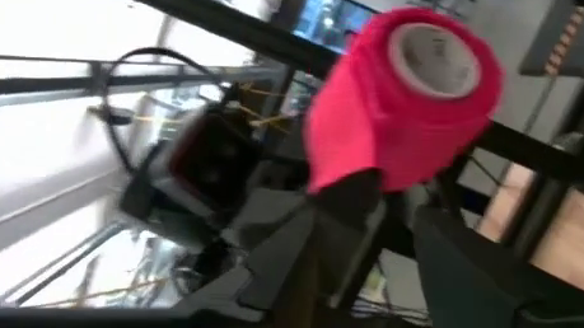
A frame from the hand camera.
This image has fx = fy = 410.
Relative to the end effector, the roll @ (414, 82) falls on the right.
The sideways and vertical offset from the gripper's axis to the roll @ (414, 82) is 0.013 m right and 0.034 m up.
